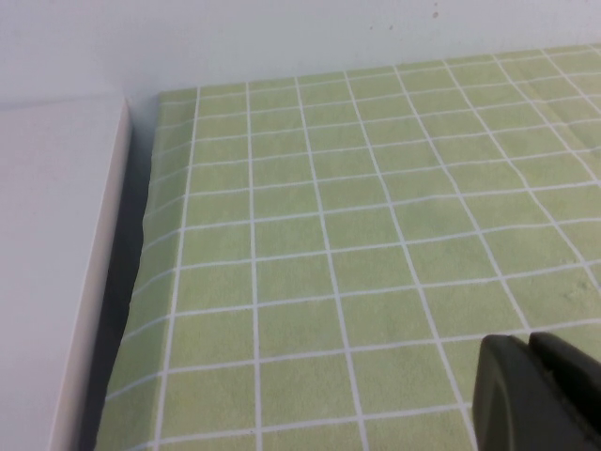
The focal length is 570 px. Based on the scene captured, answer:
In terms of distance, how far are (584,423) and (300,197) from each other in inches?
14.38

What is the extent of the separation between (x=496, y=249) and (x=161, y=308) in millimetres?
220

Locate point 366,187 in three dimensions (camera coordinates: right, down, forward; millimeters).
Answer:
(54, -35, 441)

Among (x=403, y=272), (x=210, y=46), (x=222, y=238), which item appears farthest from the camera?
(x=210, y=46)

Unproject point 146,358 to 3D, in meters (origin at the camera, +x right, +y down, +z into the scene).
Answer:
(-0.088, 0.074, 0.333)

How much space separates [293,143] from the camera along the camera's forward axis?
1.646 ft

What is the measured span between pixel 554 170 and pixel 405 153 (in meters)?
0.113

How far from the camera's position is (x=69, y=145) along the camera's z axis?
1.749 ft

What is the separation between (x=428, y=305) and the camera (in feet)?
1.118

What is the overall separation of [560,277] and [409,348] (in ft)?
0.354

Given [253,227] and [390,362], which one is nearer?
[390,362]

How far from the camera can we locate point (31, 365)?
0.337m

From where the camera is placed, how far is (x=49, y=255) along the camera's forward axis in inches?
16.29

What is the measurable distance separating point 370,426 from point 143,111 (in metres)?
0.450

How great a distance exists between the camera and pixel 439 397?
0.959 feet

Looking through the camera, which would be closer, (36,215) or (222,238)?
(222,238)

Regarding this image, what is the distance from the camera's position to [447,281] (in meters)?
0.355

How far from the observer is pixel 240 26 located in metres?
0.564

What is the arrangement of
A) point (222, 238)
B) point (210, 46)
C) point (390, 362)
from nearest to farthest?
point (390, 362), point (222, 238), point (210, 46)

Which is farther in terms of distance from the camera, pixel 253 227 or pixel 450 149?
pixel 450 149

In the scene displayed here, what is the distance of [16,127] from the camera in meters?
0.571

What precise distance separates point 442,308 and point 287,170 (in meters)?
0.188

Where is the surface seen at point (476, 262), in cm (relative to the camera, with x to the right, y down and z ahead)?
(11.5, 1.9, 36.5)
